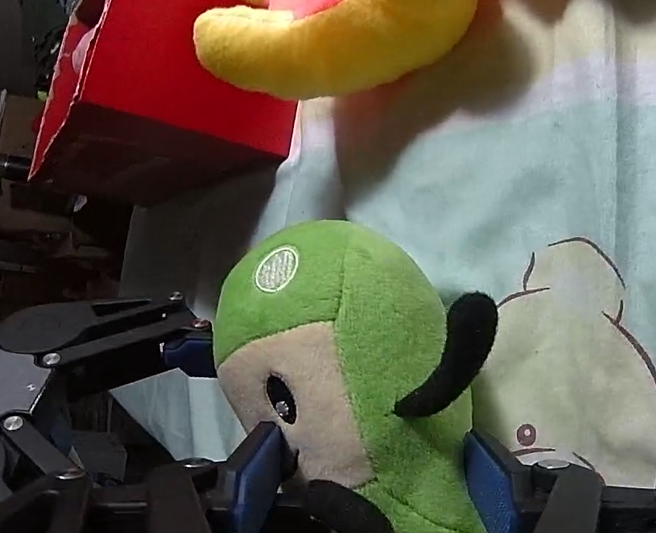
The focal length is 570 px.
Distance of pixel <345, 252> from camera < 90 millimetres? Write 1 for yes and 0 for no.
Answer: 0
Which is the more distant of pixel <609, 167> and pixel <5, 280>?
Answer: pixel <5, 280>
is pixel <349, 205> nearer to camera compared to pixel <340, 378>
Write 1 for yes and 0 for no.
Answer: 0
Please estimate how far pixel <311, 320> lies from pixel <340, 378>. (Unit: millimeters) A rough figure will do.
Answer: 16
